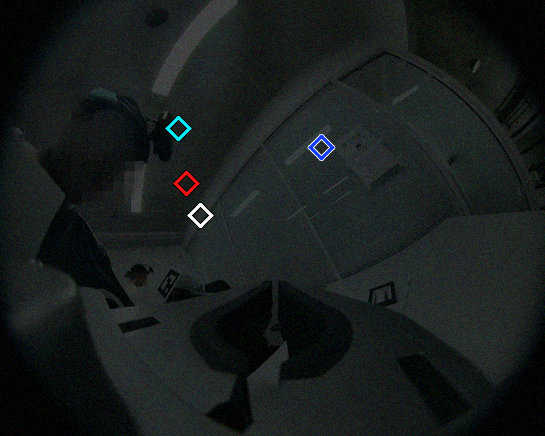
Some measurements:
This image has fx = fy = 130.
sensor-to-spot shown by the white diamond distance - 8 ft
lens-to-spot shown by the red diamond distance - 9 ft
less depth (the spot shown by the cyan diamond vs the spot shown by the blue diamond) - The spot shown by the blue diamond
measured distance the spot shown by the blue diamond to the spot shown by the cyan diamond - 8 ft
